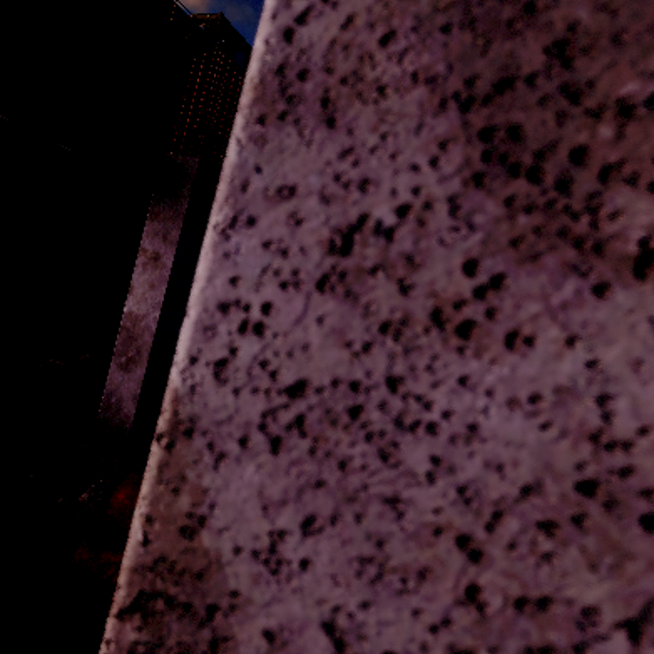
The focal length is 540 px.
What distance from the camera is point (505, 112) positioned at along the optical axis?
0.26 meters

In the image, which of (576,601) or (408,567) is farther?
(408,567)

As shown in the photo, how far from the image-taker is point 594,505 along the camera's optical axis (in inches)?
8.9

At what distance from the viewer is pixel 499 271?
252mm

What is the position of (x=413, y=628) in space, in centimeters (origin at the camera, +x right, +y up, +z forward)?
(4, -14, 25)

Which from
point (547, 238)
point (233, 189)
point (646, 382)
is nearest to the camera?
point (646, 382)

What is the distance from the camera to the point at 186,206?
21.9 feet

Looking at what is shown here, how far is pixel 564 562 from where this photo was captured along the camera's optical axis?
0.23 m

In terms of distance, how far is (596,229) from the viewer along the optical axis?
0.78 feet

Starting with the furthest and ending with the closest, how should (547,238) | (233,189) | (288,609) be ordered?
(233,189) > (288,609) > (547,238)

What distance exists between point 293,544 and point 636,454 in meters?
0.17

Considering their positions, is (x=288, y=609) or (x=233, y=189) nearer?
(x=288, y=609)

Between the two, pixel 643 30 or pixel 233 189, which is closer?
pixel 643 30

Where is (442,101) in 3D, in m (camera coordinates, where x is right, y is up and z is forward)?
(0.06, 0.11, 0.27)

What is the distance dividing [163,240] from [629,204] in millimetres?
6982

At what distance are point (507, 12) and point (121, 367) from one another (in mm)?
7168

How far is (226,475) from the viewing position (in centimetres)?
30

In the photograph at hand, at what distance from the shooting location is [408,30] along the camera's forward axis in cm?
28

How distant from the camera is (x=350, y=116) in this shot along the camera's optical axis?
0.29 m

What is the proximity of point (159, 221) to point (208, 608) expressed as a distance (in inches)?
276

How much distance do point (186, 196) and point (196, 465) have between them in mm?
6822

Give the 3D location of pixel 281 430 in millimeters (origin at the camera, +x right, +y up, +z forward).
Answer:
(-25, -57, 287)

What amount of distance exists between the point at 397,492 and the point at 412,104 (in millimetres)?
193
